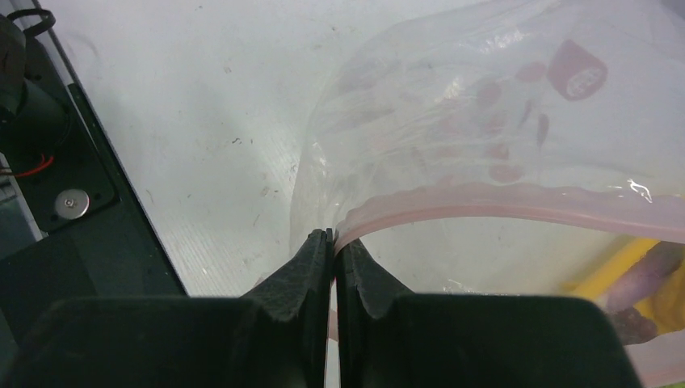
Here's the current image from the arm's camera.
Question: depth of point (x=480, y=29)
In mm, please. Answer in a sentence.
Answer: The distance between the lens and point (x=480, y=29) is 432 mm.

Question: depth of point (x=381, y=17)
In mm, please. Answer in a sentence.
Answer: The distance between the lens and point (x=381, y=17) is 419 mm.

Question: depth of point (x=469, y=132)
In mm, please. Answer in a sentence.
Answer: The distance between the lens and point (x=469, y=132) is 398 mm.

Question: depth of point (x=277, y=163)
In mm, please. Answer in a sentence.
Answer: The distance between the lens and point (x=277, y=163) is 362 mm.

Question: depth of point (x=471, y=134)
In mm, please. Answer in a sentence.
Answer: The distance between the lens and point (x=471, y=134) is 398 mm.

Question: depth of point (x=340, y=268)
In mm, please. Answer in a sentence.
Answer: The distance between the lens and point (x=340, y=268) is 106 mm.

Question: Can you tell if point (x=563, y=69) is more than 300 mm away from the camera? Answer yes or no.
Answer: Yes.

